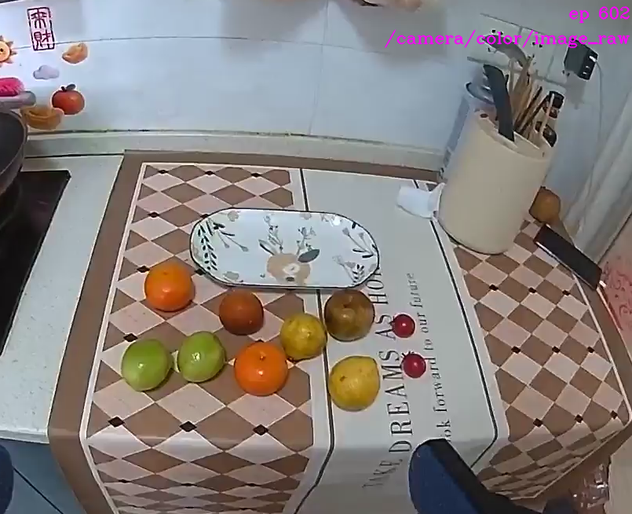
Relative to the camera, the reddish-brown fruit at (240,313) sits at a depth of 23.1 in.
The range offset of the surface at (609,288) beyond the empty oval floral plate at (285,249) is 7.4 in.
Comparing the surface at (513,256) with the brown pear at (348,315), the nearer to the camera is the brown pear at (348,315).
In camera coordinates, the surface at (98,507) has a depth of 23.8 in.
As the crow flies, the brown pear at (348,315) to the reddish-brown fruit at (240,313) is 5.3 in.
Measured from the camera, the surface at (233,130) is 33.8 in away.
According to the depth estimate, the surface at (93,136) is 31.6 in from the camera.
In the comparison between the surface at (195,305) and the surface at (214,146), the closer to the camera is the surface at (195,305).
